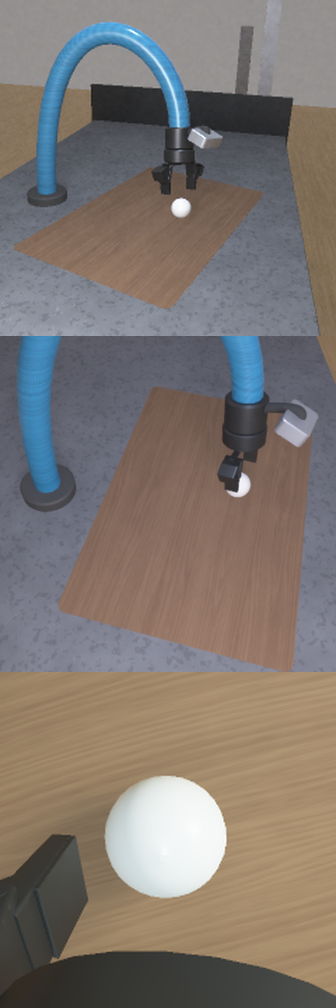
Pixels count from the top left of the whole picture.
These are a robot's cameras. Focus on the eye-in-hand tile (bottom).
Q: Distance of the point at (x=237, y=802) from the lens? Use centimetres.
A: 18.3 centimetres
Q: Distance of the point at (x=124, y=753) from the lens? Use centimetres.
A: 17.8 centimetres
Q: Distance of the ball @ (x=164, y=836) from the lens? Use centimetres.
A: 14.4 centimetres
Q: Distance of the point at (x=335, y=742) from the lens? Use centimetres.
A: 17.4 centimetres
Q: Distance of the point at (x=178, y=707) from the lens? Use centimetres.
A: 17.2 centimetres
Q: Distance of the point at (x=334, y=912) from the lens? Use centimetres.
A: 19.8 centimetres
Q: Check whether the distance from the camera to the point at (x=115, y=734) is below 40 centimetres. Reply YES or NO.
A: YES
Q: Straight-line distance, the point at (x=115, y=734) to the ball @ (x=164, y=836)? Use centimetres.
A: 5.4 centimetres
